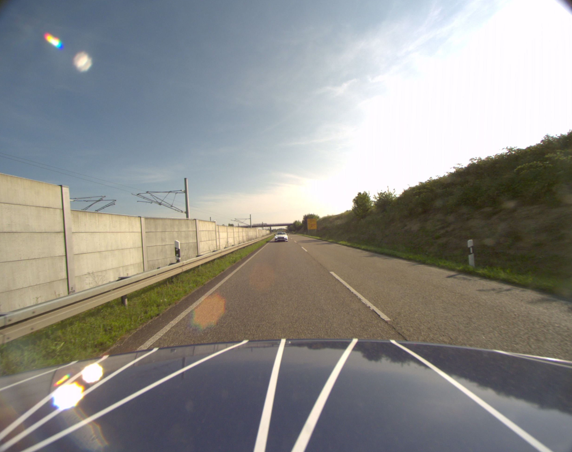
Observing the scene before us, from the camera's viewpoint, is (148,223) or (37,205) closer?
(37,205)

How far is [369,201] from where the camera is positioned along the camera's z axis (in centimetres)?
3226

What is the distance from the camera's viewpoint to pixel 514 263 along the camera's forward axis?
7.86 meters

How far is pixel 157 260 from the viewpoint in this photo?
15087mm

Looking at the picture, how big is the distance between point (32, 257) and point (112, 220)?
4.26 meters

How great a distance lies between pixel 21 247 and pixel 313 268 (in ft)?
36.0

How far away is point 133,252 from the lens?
43.3 ft

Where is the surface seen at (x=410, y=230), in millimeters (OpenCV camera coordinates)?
(10017, 410, 17215)

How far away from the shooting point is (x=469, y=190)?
13823mm

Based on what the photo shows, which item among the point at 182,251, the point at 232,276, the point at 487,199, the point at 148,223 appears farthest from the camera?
the point at 182,251

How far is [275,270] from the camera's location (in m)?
8.95

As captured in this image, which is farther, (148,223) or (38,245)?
(148,223)

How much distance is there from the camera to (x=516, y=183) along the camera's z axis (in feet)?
38.1

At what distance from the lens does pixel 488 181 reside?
13259 millimetres

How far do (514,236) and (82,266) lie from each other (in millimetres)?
19073

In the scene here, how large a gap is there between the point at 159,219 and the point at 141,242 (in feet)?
7.11

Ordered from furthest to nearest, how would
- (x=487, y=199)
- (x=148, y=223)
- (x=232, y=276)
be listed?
(x=148, y=223) > (x=487, y=199) > (x=232, y=276)

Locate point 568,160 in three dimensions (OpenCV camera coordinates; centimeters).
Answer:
(1277, -294, 986)

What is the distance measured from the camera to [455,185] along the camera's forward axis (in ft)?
55.0

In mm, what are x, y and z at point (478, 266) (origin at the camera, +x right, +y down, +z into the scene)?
(8013, 1691, 8885)

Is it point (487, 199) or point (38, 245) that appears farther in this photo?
point (487, 199)

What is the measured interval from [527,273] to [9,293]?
57.4ft

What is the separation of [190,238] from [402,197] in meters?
23.6
